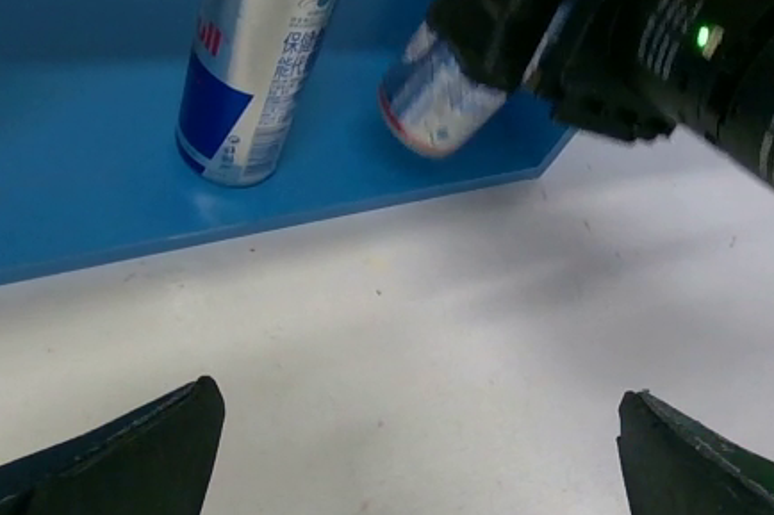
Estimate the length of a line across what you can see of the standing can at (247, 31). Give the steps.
Actual size ≈ 5.0 cm
Edges: (196, 20), (317, 48)
Size in pixels = √((317 - 196)² + (48 - 20)²) = 124 px
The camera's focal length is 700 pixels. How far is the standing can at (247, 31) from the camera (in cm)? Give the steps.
Depth = focal length × actual size / size in pixels = 700 × 5.0 / 124 = 28.2 cm
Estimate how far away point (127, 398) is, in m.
0.292
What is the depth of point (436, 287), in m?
0.396
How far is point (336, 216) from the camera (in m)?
0.390
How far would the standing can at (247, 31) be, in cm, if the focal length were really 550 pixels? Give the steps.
Depth = focal length × actual size / size in pixels = 550 × 5.0 / 124 = 22.2 cm
